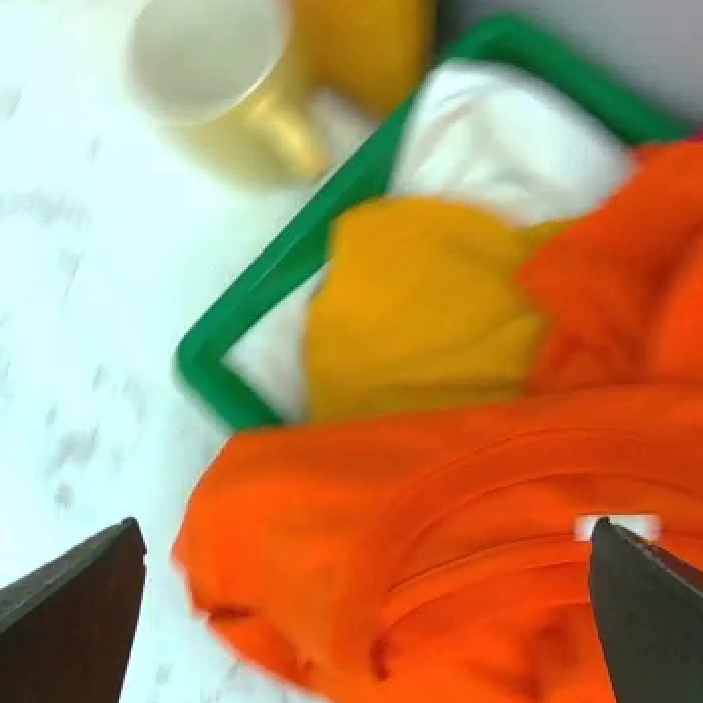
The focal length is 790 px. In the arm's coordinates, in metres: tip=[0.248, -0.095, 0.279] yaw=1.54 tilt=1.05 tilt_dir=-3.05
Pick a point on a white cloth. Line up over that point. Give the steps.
White cloth: pixel (495, 142)
Where the gripper would land: (453, 555)
Error right in the image ≈ 0.020 m
Error up in the image ≈ 0.198 m
Image right, in the arm's axes = (cos(yaw), sin(yaw)) = (cos(1.54), sin(1.54)) = (0.031, 1.000)
Image up, in the arm's axes = (-sin(yaw), cos(yaw)) = (-1.000, 0.031)
Move = error right * image right + error up * image up = 0.020 * (0.031, 1.000) + 0.198 * (-1.000, 0.031) = (-0.197, 0.026) m
Target = tip + move = (0.248, -0.095) + (-0.197, 0.026) = (0.051, -0.069) m
Distance to move = sqrt((-0.197)^2 + 0.026^2) = 0.199 m
Already lined up (within 0.02 m)? 0.199 >= 0.02, so no
